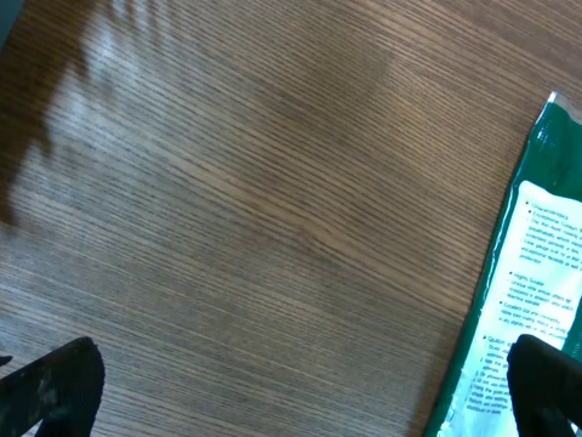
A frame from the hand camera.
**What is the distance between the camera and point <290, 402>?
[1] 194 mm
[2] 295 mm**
[1]

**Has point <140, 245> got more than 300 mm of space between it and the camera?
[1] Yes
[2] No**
[2]

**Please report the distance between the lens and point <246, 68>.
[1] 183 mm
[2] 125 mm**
[1]

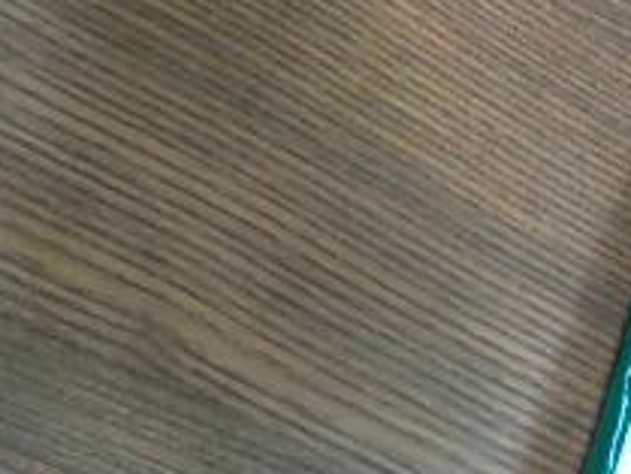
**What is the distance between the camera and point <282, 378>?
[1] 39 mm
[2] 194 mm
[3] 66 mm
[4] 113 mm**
[2]

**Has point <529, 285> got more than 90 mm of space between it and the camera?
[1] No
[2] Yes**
[2]

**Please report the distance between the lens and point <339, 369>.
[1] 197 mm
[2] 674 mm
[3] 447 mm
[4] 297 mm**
[1]

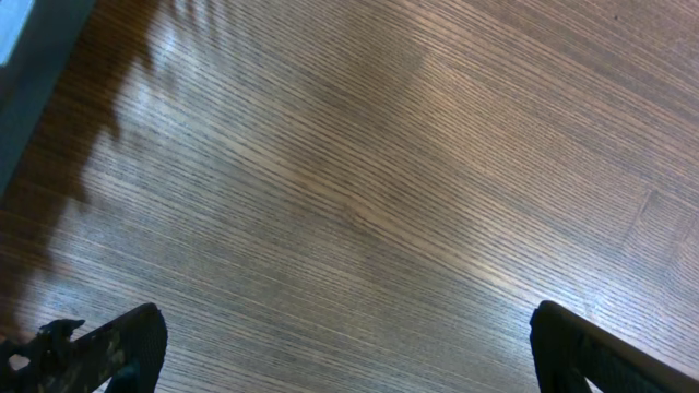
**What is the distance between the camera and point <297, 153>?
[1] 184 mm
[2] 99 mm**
[1]

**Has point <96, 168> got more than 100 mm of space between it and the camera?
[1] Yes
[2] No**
[1]

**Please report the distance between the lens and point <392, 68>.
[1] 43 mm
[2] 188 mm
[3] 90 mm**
[2]

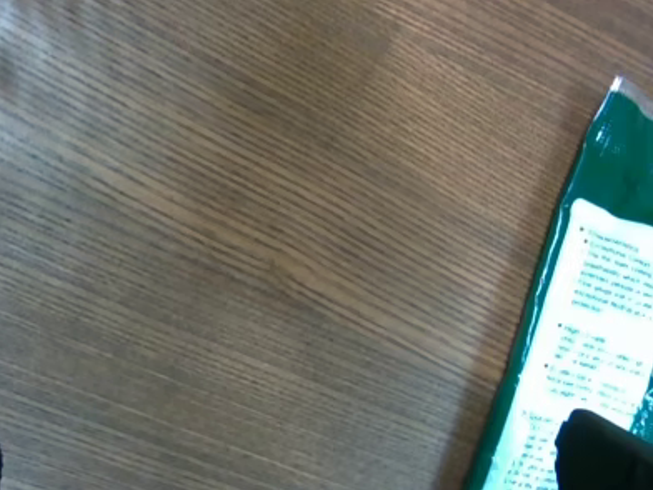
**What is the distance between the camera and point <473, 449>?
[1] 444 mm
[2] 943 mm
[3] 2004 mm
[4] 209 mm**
[4]

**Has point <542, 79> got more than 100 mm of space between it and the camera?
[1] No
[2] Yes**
[2]

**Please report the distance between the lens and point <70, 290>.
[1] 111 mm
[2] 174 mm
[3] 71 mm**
[2]

